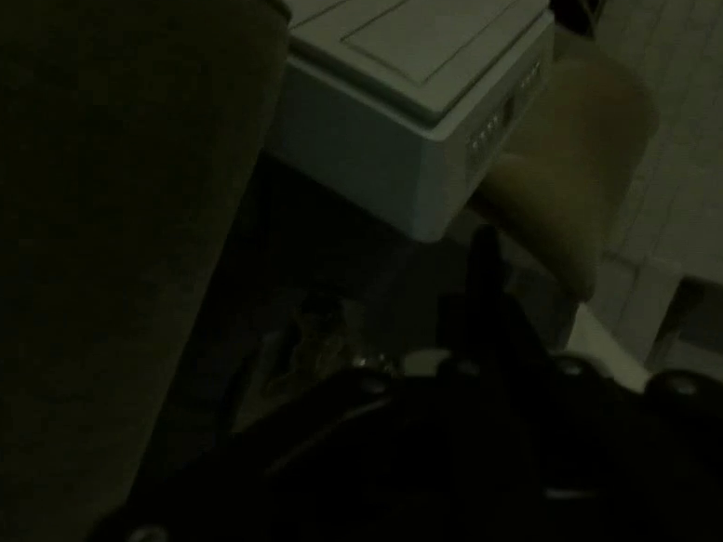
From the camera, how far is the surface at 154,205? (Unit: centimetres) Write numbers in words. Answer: Forty-five centimetres.
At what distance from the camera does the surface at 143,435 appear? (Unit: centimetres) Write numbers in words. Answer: Fifty-four centimetres.
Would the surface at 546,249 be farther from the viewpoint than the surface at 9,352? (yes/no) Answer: Yes.
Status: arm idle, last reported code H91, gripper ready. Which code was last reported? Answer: H91
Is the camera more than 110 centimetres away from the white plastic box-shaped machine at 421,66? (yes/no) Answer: No.
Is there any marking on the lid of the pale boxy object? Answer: Yes, thin dark lines form rectangular outlines on its lid.
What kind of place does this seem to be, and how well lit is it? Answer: It looks like a very dimly lit indoor space with a pale floor that has faint lines across it.
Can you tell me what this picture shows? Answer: A dark view past a gripper shows a pale box-shaped object with small markings on its side, a large brownish surface on the left, and a tan, cushion-like shape behind the box.
